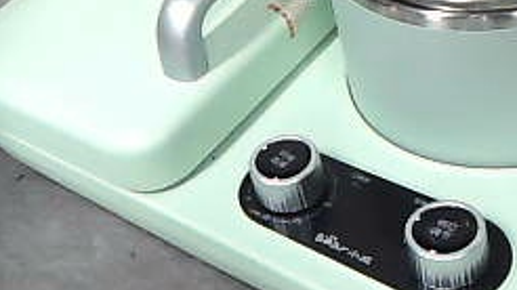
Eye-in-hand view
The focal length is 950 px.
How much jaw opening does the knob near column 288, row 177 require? Approx. 3.1 centimeters.
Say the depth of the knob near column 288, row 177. Approx. 42.8 centimeters.
